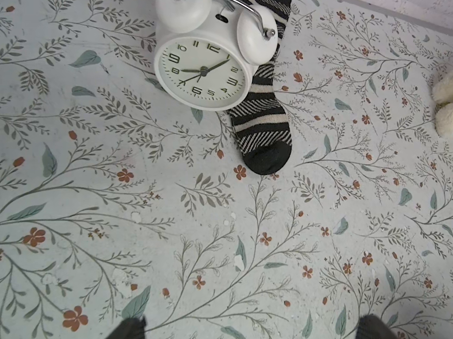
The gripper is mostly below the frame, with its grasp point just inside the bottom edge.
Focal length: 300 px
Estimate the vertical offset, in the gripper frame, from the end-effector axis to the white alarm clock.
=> Up 2.6 in
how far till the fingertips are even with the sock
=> Roughly 11.7 in
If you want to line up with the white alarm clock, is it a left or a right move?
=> Left
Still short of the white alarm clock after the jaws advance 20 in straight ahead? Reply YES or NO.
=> NO
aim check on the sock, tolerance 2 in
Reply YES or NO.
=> YES
